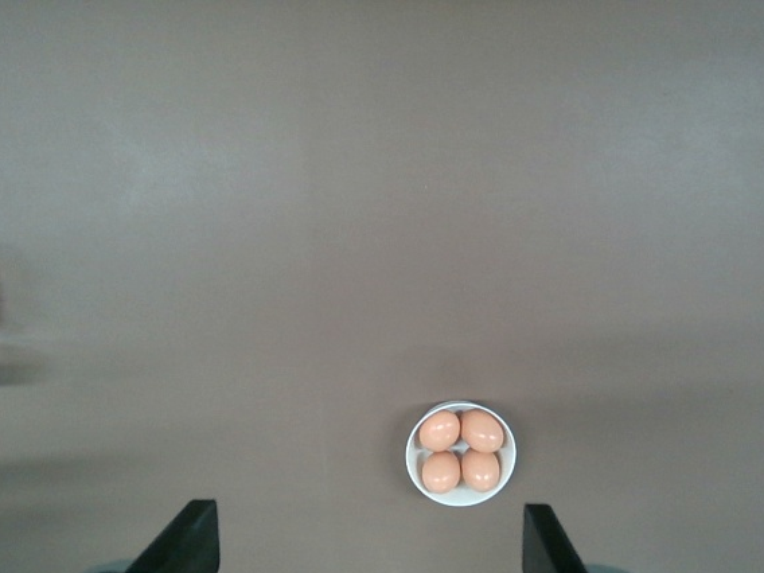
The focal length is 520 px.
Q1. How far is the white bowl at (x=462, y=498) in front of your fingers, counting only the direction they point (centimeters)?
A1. 38.4 centimetres

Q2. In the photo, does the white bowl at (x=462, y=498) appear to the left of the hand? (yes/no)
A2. no

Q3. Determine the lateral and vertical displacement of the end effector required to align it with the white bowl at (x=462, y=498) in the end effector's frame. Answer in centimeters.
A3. 7.2 centimetres to the right and 17.5 centimetres down

